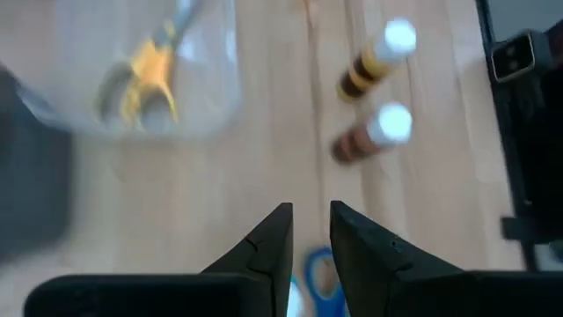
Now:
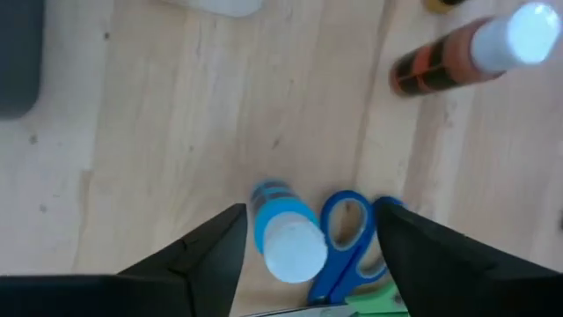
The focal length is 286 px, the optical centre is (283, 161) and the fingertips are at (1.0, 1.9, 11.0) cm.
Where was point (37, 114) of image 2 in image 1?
[69, 240]
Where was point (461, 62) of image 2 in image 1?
[364, 141]
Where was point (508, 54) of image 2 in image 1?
[386, 135]
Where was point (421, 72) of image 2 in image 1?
[347, 148]
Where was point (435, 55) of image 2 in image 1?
[351, 136]
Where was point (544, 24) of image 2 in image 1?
[401, 116]
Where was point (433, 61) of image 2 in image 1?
[351, 140]
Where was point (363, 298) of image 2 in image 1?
out of view
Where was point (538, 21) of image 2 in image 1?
[397, 114]
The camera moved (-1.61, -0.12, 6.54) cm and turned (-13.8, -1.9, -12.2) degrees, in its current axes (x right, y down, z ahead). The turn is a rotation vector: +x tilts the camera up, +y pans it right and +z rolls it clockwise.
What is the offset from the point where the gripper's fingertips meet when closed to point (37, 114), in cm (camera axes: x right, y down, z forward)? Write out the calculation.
Same point in image 1: (69, 240)
Lens distortion: small
With the camera's turn undone = (69, 240) rotated by (13.8, 1.9, 12.2) degrees = (83, 125)
Shift in x = 83 − 37 = 46 px
Pixels from centre = 83 − 283 = -200 px
Depth = (focal length × move right − pixels from centre × move ahead) / shift = (286 × (-1.61) − (-200) × 6.54) / 46 = (-460.46 − (-1308)) / 46 = 847.54 / 46 = 18.4 cm
Right of the camera ≈ -16.1 cm
Down from the camera ≈ -3.1 cm
From the fingertips = (right, down, depth) − fingertips = (-16.1, -3.1, 18.4) − (1.0, 1.9, 11.0) = (-17.1, -5.0, 7.4) cm
Between the fingers? no
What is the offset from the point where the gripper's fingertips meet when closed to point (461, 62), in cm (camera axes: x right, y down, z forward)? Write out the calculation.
Same point in image 1: (364, 141)
Lens distortion: small
With the camera's turn undone = (364, 141) rotated by (13.8, 1.9, 12.2) degrees = (388, 89)
Shift in x = 388 − 461 = -73 px
Pixels from centre = 388 − 283 = 105 px
Depth = (focal length × move right − pixels from centre × move ahead) / shift = (286 × (-1.61) − 105 × 6.54) / (-73) = (-460.46 − 686.7) / (-73) = -1147.16 / (-73) = 15.7 cm
Right of the camera = (x − centre x) × depth / focal length = (461 − 283) × 15.7 / 286 = 9.8 cm
Down from the camera = (y − centre y) × depth / focal length = (62 − 161) × 15.7 / 286 = -5.4 cm
From the fingertips = (right, down, depth) − fingertips = (9.8, -5.4, 15.7) − (1.0, 1.9, 11.0) = (8.8, -7.3, 4.7) cm
Between the fingers? no
